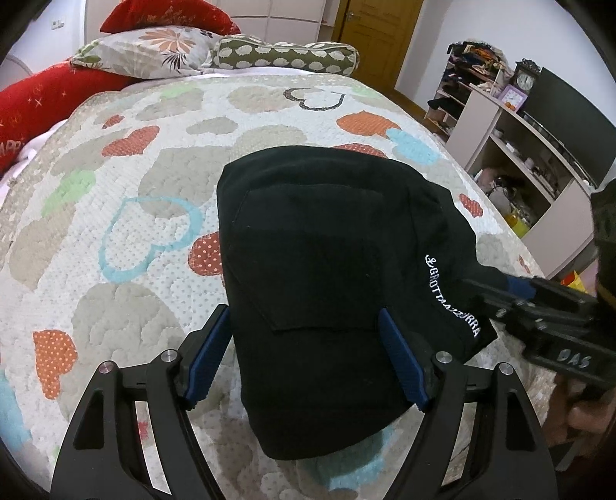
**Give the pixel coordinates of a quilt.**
<135, 185>

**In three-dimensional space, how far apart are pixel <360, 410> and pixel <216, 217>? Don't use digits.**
sixteen centimetres

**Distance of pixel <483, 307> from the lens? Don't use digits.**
eleven centimetres

